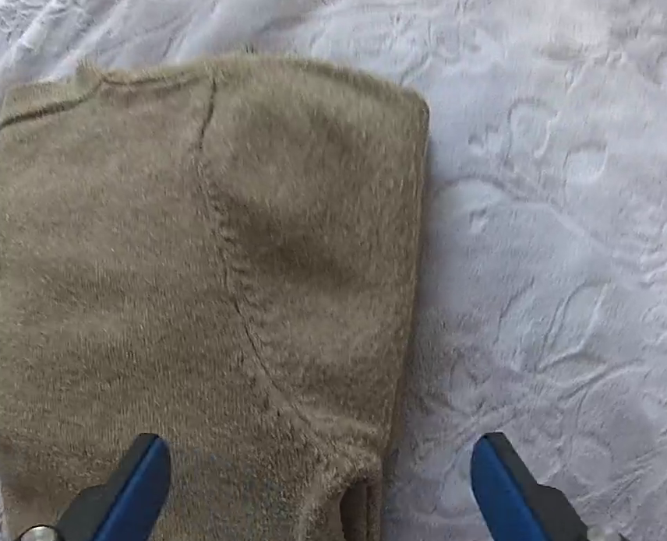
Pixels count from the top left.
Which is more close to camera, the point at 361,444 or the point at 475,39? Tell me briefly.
The point at 361,444 is closer.
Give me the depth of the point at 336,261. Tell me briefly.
I'd estimate 18.4 cm.
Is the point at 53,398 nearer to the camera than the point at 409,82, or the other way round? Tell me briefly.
The point at 53,398 is closest.
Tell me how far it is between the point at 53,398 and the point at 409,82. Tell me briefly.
My estimate is 22.7 cm.
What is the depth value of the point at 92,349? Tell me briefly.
Around 18.8 cm.
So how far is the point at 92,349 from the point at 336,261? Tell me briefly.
Best guess: 11.2 cm.
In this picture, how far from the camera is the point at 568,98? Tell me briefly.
I'd estimate 21.0 cm.
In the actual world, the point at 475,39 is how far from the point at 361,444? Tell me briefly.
20.4 cm or so.
